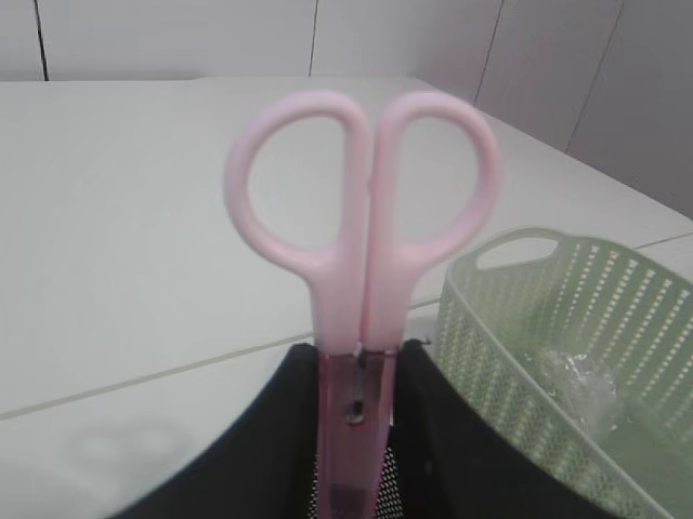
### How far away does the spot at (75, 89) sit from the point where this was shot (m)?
0.683m

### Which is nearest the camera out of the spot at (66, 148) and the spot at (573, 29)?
The spot at (66, 148)

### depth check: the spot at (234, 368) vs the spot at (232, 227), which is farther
The spot at (232, 227)

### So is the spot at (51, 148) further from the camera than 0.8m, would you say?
Nope

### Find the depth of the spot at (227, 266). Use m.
0.412m

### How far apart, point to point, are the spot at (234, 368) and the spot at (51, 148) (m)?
0.353m

